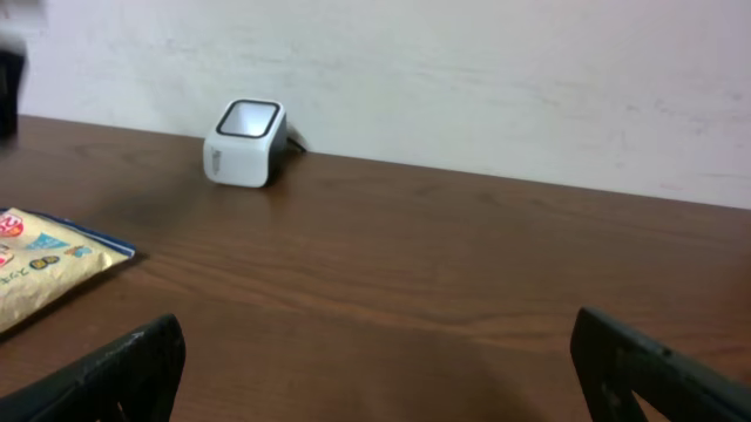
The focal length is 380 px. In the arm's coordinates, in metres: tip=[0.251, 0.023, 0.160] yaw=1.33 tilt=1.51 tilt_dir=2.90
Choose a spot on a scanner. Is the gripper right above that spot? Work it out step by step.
Scanner: pixel (245, 143)
Going straight down, the gripper lands: below the image
Error right in the image ≈ -0.151 m
Error up in the image ≈ 0.377 m
Image right, in the arm's axes = (cos(yaw), sin(yaw)) = (cos(1.33), sin(1.33)) = (0.238, 0.971)
Image up, in the arm's axes = (-sin(yaw), cos(yaw)) = (-0.971, 0.238)
Move = error right × image right + error up × image up = -0.151 × (0.238, 0.971) + 0.377 × (-0.971, 0.238) = (-0.402, -0.057) m
New position = tip + move = (0.251, 0.023) + (-0.402, -0.057) = (-0.151, -0.034) m
Length of the move = √((-0.402)² + (-0.057)²) = 0.406 m
Lined up (within 0.02 m)? 0.406 ≥ 0.02, so no
